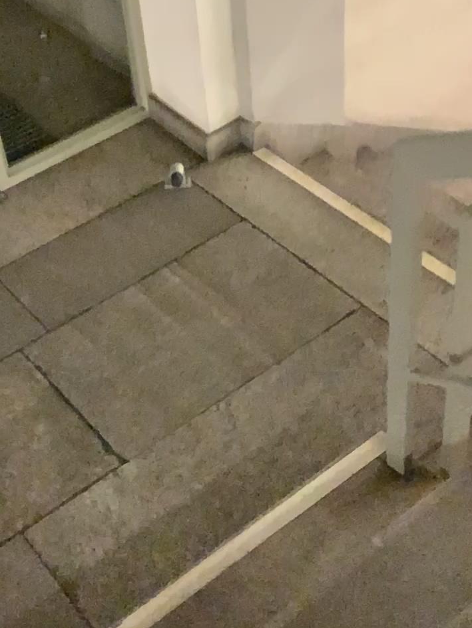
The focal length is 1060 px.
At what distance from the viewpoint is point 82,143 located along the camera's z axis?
3811 mm

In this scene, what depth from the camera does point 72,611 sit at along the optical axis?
2.52 meters

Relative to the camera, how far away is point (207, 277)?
3.31 meters

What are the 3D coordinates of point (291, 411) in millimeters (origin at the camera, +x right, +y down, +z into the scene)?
(150, 263, 2905)

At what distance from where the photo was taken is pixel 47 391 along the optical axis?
3015mm

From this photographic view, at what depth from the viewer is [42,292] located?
3.31m

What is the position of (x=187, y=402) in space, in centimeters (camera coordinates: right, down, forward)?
(-14, 24, 295)

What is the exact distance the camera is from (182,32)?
356 cm

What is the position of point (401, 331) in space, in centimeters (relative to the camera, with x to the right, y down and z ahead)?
(36, 4, 237)

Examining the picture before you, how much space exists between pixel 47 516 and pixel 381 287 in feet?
3.80

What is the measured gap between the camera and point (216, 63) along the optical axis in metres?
3.52

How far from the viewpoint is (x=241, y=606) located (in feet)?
7.61

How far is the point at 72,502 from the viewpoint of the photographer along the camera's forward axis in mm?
2753
